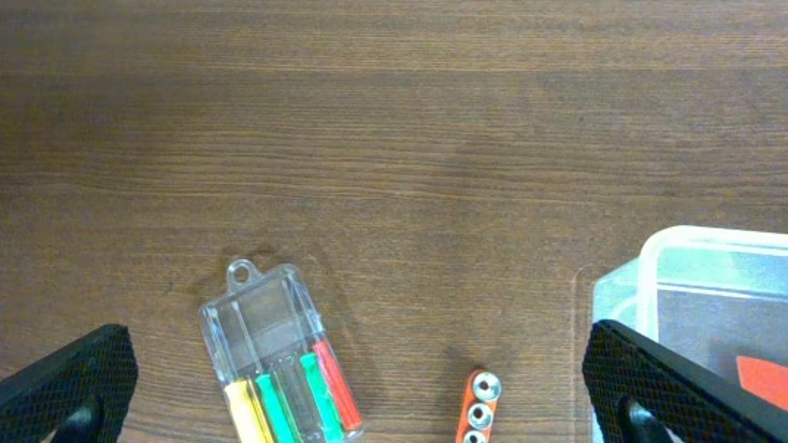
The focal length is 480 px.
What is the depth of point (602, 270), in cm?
31.2
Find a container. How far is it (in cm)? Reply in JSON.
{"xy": [722, 293], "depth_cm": 29.8}
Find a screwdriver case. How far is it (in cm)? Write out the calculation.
Location: (288, 393)
Opposite edges: (217, 378), (325, 338)
Span in the image = √((325 - 217)² + (378 - 338)²) = 115 px
Actual span ≈ 7.4 cm
Distance = focal length × actual span / span in the image = 480 × 7.4 / 115 = 30.9 cm
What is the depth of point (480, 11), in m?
0.39
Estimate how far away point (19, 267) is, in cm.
35.2
